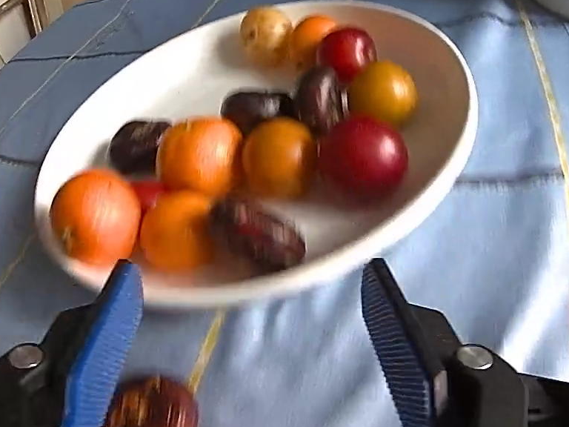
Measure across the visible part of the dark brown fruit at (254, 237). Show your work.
Actual span ≈ 2.0 cm
Edges: (242, 257), (270, 213)
Span in the image = √((270 - 242)² + (257 - 213)²) = 52 px
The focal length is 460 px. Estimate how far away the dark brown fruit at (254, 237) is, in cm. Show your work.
Distance from the camera = focal length · actual span / span in the image = 460 · 2.0 / 52 = 17.7 cm
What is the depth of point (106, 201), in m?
0.19
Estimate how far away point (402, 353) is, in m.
0.08
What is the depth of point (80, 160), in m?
0.29
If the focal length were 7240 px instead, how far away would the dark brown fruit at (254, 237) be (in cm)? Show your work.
Distance from the camera = focal length · actual span / span in the image = 7240 · 2.0 / 52 = 278.5 cm
